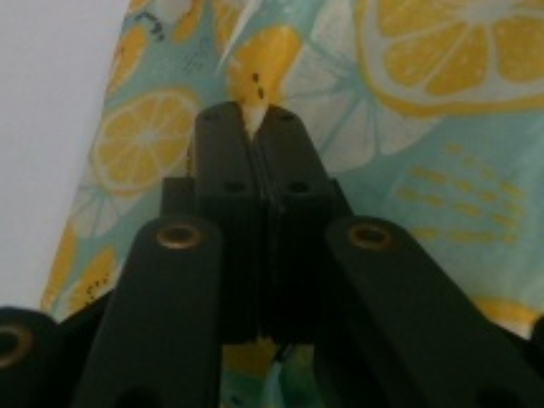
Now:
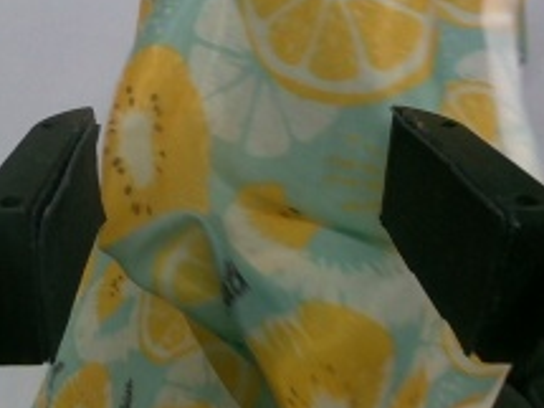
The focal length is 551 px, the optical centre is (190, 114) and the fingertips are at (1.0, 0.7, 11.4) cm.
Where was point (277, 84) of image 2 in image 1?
[377, 102]
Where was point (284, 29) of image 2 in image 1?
[410, 52]
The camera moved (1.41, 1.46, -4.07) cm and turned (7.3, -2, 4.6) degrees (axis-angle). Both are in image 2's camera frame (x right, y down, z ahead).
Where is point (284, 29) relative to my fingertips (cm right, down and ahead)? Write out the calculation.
Same point in image 1: (410, 52)
Lens distortion: small
Without the rotation = (410, 52) rotated by (-7.3, 2, -4.6) degrees = (428, 104)
Shift in x = 428 - 284 = 144 px
Pixels from centre = 428 - 190 = 238 px
Depth = (focal length * move right - pixels from centre * move ahead) / shift = (551 * 1.41 - 238 * (-4.07)) / 144 = (776.91 - (-968.66)) / 144 = 1745.57 / 144 = 12.1 cm
Right of the camera = (x - centre x) * depth / focal length = (284 - 190) * 12.1 / 551 = 2.1 cm
Down from the camera = (y - centre y) * depth / focal length = (29 - 114) * 12.1 / 551 = -1.9 cm
Offset = (right, down, depth) - fingertips = (2.1, -1.9, 12.1) - (1.0, 0.7, 11.4) = (1.1, -2.6, 0.7) cm
Is that point where the fingertips would close? no
